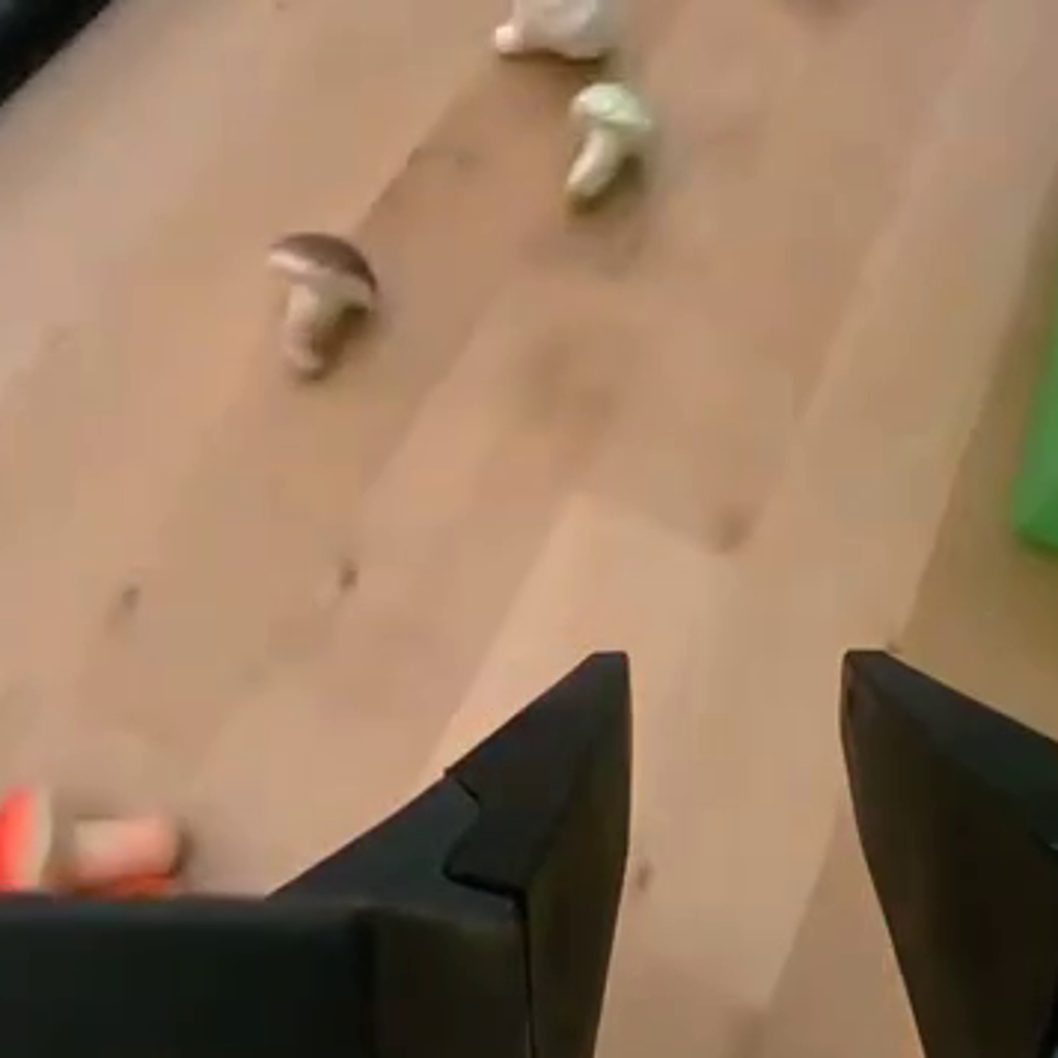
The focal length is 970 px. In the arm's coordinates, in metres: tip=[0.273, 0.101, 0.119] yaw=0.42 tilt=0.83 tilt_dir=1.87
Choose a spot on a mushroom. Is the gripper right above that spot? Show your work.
Mushroom: at (325, 268)
Going straight down, the gripper lands at: (628, 875)
Error right in the picture ≈ -0.084 m
Error up in the picture ≈ 0.143 m
Picture right, in the arm's axes = (cos(yaw), sin(yaw)) = (cos(0.42), sin(0.42)) = (0.913, 0.408)
Picture up, in the arm's axes = (-sin(yaw), cos(yaw)) = (-0.408, 0.913)
Move = error right × picture right + error up × picture up = -0.084 × (0.913, 0.408) + 0.143 × (-0.408, 0.913) = (-0.135, 0.096) m
Goal = tip + move = (0.273, 0.101) + (-0.135, 0.096) = (0.138, 0.197) m
Distance to move = √((-0.135)² + 0.096²) = 0.166 m
Lined up (within 0.02 m)? 0.166 ≥ 0.02, so no
